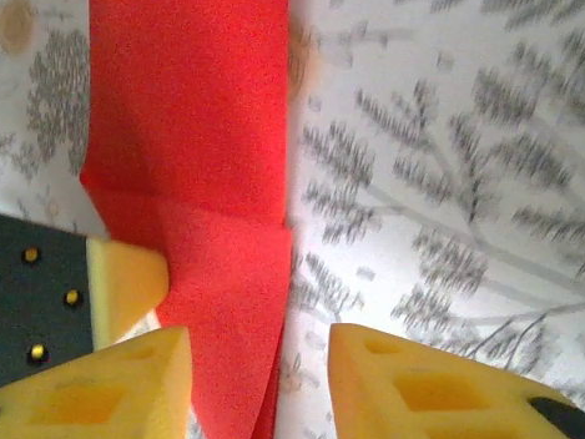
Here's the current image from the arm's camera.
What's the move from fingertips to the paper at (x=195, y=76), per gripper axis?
2.1 centimeters left, 2.8 centimeters up and 9.5 centimeters forward

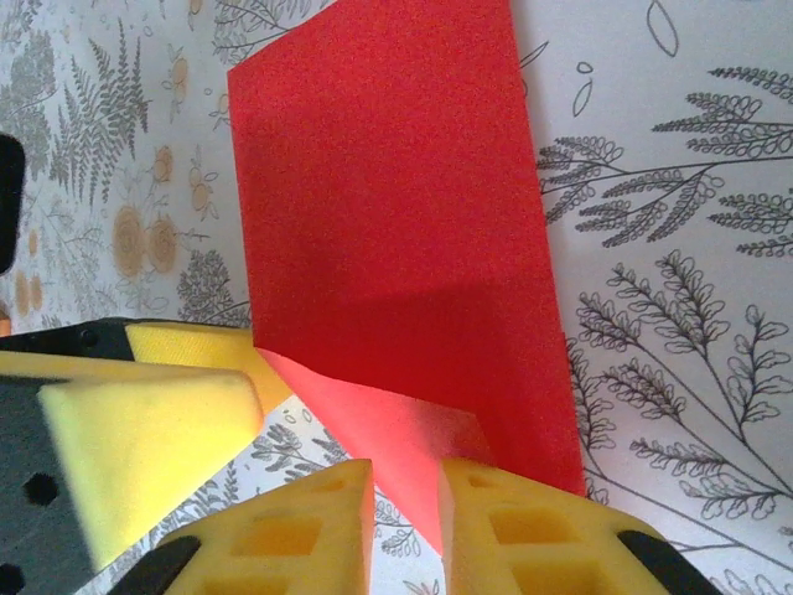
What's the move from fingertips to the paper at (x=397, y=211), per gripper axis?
0.2 centimeters left, 3.5 centimeters up and 6.9 centimeters forward

